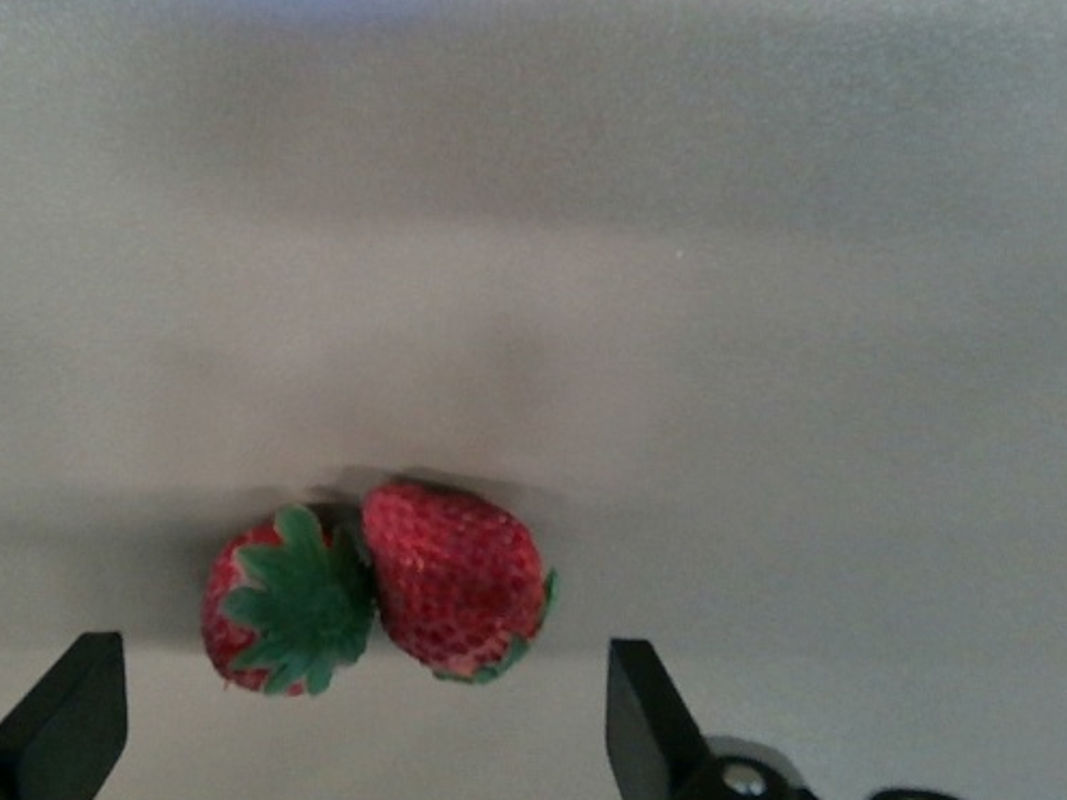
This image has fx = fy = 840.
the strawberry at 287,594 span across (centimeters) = 3.1
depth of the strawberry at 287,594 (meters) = 0.148
